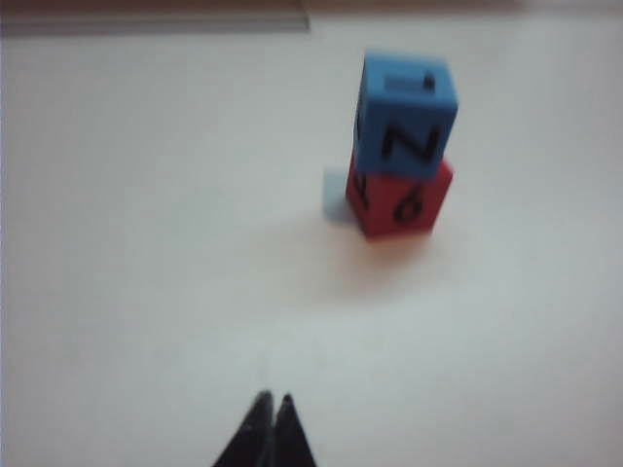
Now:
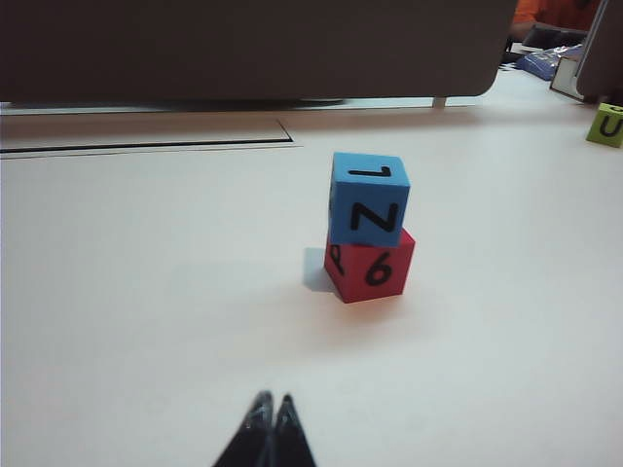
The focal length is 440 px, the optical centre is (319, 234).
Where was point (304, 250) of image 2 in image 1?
[323, 173]
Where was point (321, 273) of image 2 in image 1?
[343, 202]
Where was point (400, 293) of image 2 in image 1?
[430, 231]
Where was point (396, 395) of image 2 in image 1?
[419, 353]
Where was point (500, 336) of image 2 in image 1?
[540, 286]
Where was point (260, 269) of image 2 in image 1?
[271, 192]
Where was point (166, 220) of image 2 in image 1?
[164, 125]
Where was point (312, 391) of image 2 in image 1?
[326, 345]
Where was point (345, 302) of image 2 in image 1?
[367, 239]
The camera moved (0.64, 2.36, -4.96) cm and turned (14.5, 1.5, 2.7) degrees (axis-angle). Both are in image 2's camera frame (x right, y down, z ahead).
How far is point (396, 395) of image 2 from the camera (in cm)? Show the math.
Match in image 1: (419, 353)
Lens distortion: small
Without the rotation = (419, 353) rotated by (-14.5, -1.5, -2.7) degrees = (426, 478)
Parallax in y = 478 - 395 = 83 px
Pixels from centre = 478 - 234 = 244 px
Depth = (focal length × move down - pixels from centre × move ahead) / parallax = (440 × 2.36 - 244 × (-4.96)) / 83 = (1038.4 - (-1210.24)) / 83 = 2248.64 / 83 = 27.1 cm
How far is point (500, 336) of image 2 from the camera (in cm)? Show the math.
Match in image 1: (540, 286)
Lens distortion: small
Without the rotation = (540, 286) rotated by (-14.5, -1.5, -2.7) degrees = (544, 392)
Parallax in y = 392 - 336 = 56 px
Pixels from centre = 392 - 234 = 158 px
Depth = (focal length × move down - pixels from centre × move ahead) / parallax = (440 × 2.36 - 158 × (-4.96)) / 56 = (1038.4 - (-783.68)) / 56 = 1822.08 / 56 = 32.5 cm
